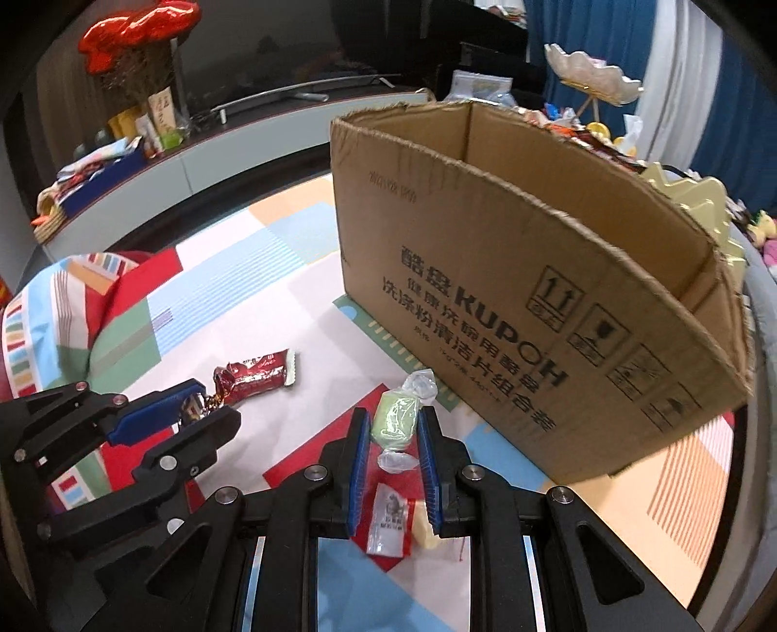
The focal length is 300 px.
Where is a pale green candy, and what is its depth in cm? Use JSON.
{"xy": [392, 424], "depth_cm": 11.6}
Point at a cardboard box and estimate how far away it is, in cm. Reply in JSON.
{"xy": [567, 299], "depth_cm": 9.2}
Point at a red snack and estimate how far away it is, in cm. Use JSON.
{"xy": [238, 380], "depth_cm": 18.4}
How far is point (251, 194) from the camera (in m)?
1.123
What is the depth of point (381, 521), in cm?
14.4
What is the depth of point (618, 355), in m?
0.084
